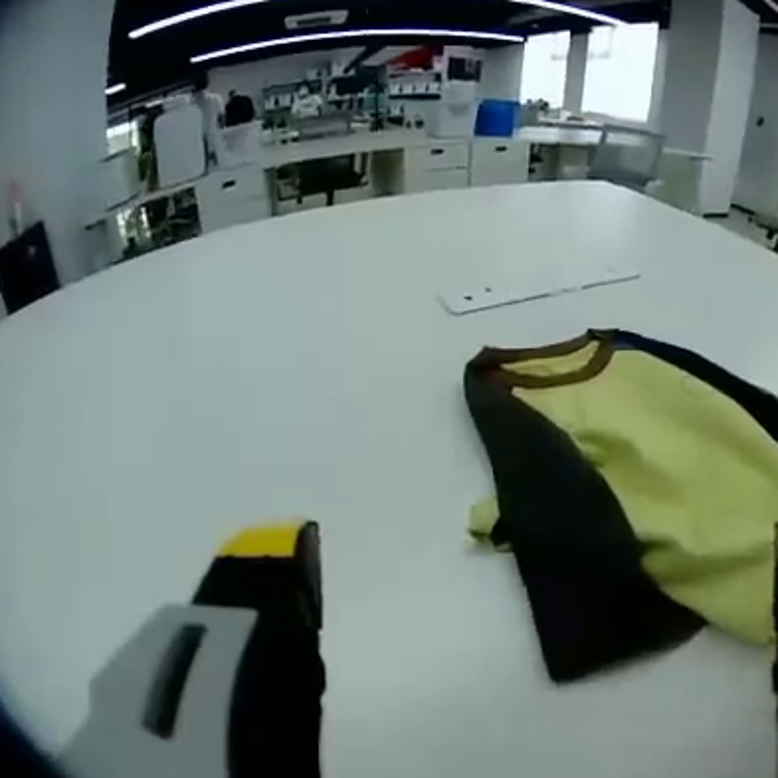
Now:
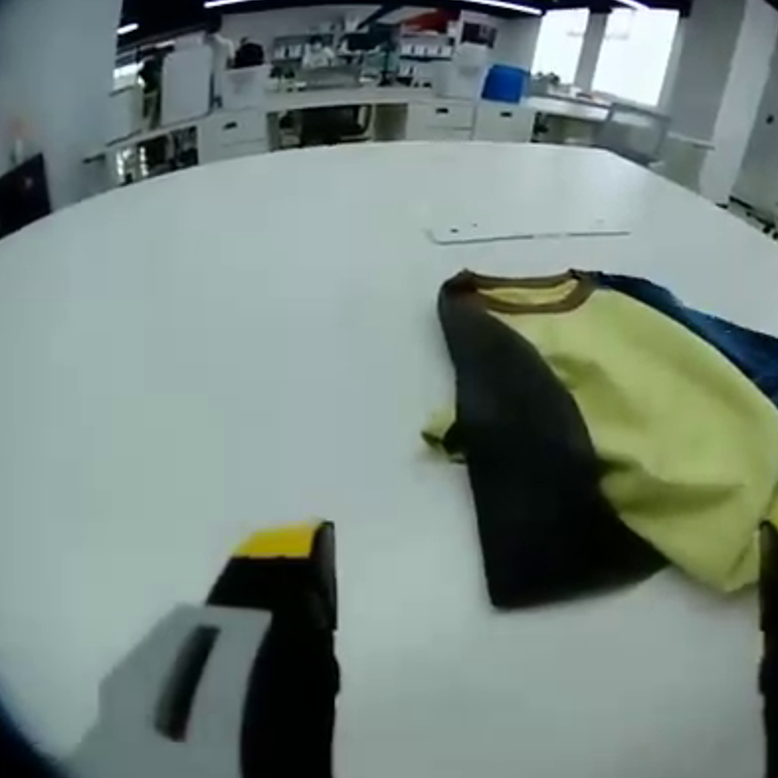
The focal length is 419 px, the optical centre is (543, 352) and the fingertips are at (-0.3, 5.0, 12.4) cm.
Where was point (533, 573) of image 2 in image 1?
[584, 647]
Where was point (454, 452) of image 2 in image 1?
[500, 543]
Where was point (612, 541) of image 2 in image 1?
[656, 612]
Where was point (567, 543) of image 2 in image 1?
[614, 618]
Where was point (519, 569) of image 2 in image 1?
[570, 644]
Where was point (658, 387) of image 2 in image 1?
[686, 455]
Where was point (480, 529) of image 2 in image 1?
[534, 616]
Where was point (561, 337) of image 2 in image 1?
[587, 411]
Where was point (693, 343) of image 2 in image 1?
[718, 402]
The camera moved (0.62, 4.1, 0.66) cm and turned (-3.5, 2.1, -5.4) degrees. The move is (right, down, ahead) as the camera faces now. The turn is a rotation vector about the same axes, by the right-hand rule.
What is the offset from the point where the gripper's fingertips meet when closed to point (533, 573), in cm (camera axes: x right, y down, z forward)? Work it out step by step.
In image 1: (584, 647)
Lens distortion: too large to triangulate
Depth ~ 18.1 cm
Right of the camera ~ -0.5 cm
Down from the camera ~ 10.6 cm
Offset = (right, down, depth) - fingertips = (-0.5, 10.6, 18.1) - (-0.3, 5.0, 12.4) = (-0.2, 5.6, 5.7) cm
Is that point where the fingertips would close? no
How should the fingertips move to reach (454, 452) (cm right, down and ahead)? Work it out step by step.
In image 1: (500, 543)
Lens distortion: too large to triangulate
Depth ~ 23.6 cm
Right of the camera ~ -5.2 cm
Down from the camera ~ 5.8 cm
Offset = (right, down, depth) - fingertips = (-5.2, 5.8, 23.6) - (-0.3, 5.0, 12.4) = (-4.9, 0.8, 11.2) cm
Is that point where the fingertips would close? no
